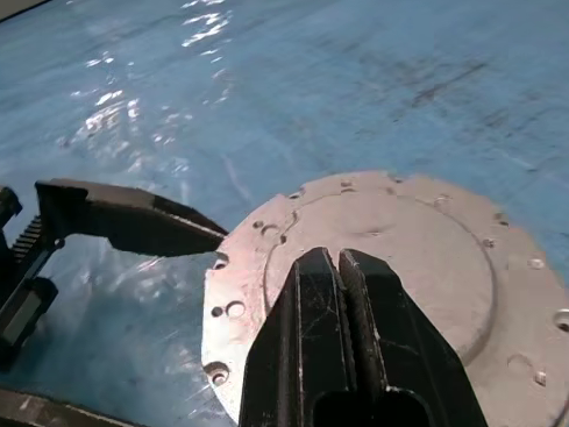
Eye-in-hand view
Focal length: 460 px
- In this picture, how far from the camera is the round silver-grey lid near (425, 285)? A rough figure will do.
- 10cm
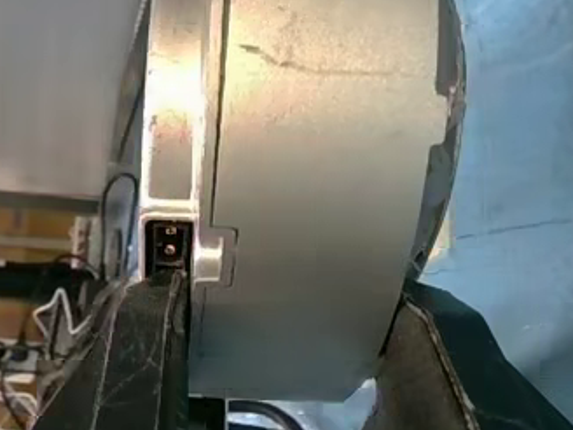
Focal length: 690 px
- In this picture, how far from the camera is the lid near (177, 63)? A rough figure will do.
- 9cm
